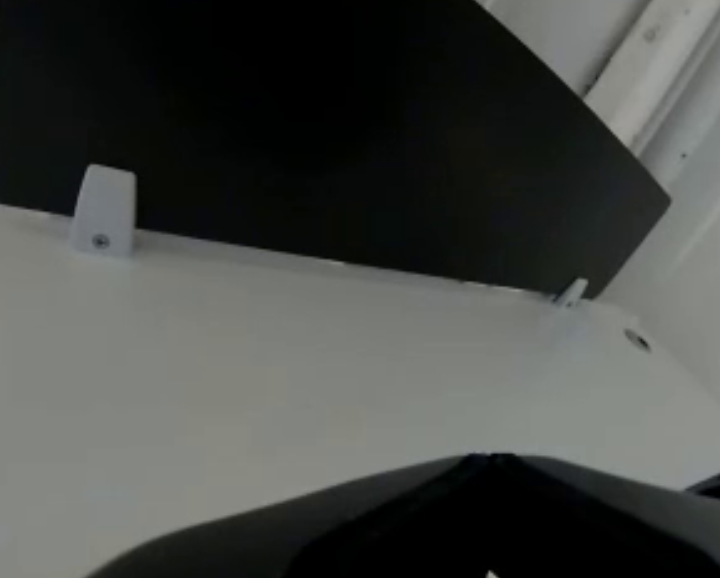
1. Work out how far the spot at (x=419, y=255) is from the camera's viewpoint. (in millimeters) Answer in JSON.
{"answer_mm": 389}
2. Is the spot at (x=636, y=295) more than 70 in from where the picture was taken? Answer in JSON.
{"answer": false}
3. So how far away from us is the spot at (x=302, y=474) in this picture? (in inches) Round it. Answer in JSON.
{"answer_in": 8}
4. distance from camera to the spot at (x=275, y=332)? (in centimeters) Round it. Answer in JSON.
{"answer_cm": 29}
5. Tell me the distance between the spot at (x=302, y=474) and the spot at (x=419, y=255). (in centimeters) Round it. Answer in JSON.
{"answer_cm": 25}
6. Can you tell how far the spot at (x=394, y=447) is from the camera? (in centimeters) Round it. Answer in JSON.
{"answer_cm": 25}
